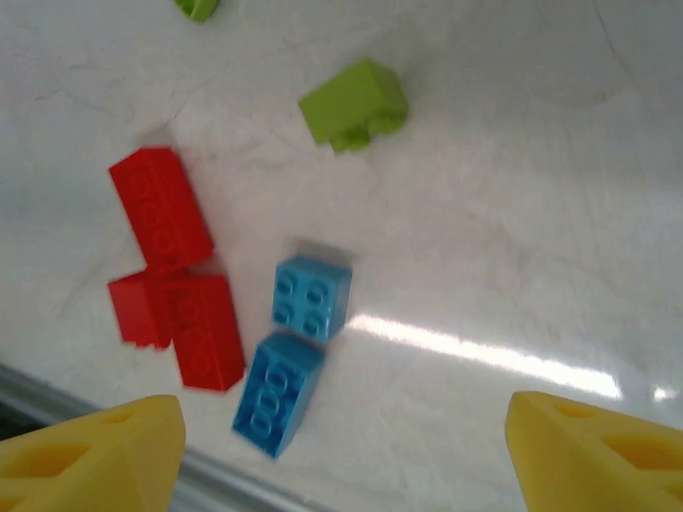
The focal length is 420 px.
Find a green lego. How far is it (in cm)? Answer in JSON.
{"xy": [354, 101], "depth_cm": 15.2}
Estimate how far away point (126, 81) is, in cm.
23.4
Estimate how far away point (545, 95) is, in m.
0.15
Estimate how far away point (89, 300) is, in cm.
29.9
